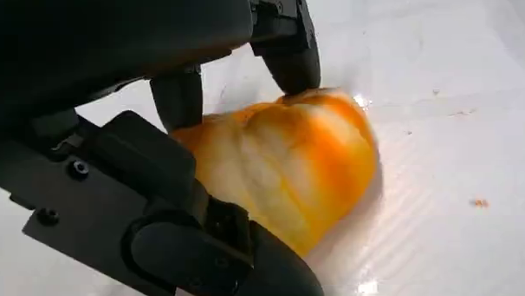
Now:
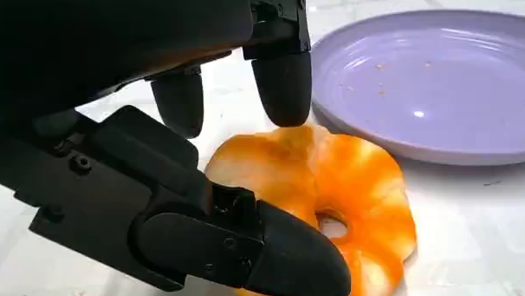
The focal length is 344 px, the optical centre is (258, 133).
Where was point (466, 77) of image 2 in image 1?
out of view
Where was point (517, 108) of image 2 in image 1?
out of view
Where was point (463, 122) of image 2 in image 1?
out of view
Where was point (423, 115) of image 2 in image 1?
out of view
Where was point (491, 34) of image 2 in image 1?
out of view
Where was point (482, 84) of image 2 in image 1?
out of view
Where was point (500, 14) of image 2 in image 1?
out of view
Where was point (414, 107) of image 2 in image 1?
out of view
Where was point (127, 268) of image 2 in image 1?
on the gripper
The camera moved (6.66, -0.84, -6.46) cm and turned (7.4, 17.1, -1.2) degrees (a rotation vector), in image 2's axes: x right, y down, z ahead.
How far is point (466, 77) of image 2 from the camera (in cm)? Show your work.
In image 1: out of view, so can't triangulate
Estimated depth ≈ 26.0 cm
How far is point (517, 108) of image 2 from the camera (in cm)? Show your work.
In image 1: out of view, so can't triangulate
Estimated depth ≈ 22.1 cm
